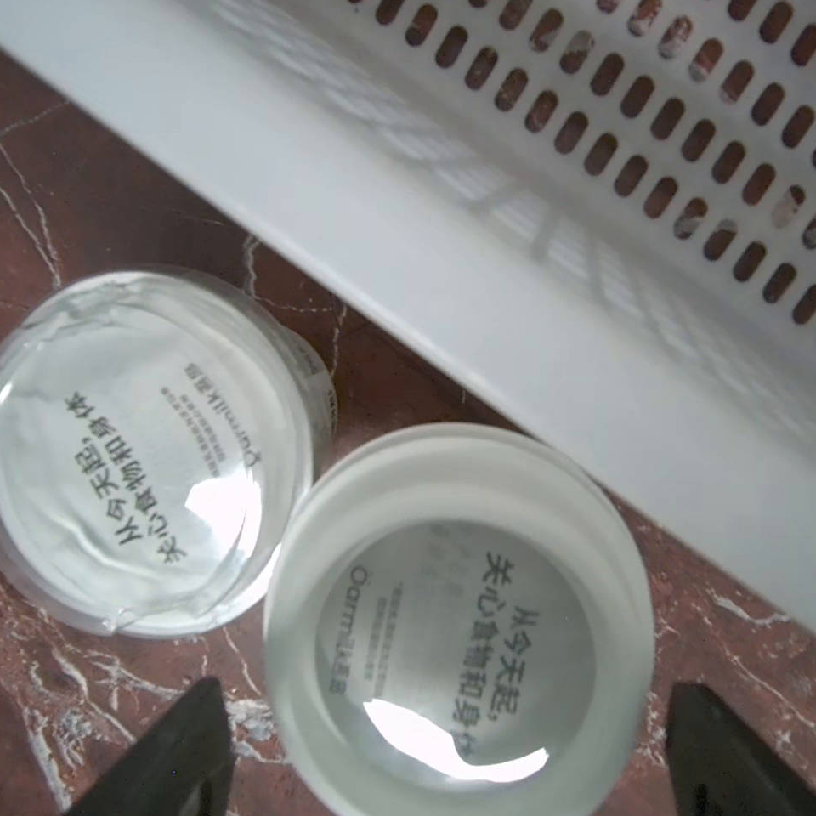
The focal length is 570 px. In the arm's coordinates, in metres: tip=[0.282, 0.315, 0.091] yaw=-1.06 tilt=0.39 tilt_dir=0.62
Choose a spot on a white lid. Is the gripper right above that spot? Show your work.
White lid: at (461, 645)
Going straight down, the gripper lands at: (450, 673)
Gap right in the image ≈ 0.002 m
Gap up in the image ≈ 0.005 m
Image right, in the arm's axes = (cos(yaw), sin(yaw)) = (cos(-1.06), sin(-1.06)) = (0.489, -0.872)
Image up, in the arm's axes = (-sin(yaw), cos(yaw)) = (0.872, 0.489)
Move = gap right × image right + gap up × image up = 0.002 × (0.489, -0.872) + 0.005 × (0.872, 0.489) = (0.005, 0.001) m
Goal = tip + move = (0.282, 0.315) + (0.005, 0.001) = (0.287, 0.316) m
Distance to move = √(0.005² + 0.001²) = 0.005 m
Lined up (within 0.02 m)? 0.005 < 0.02, so yes
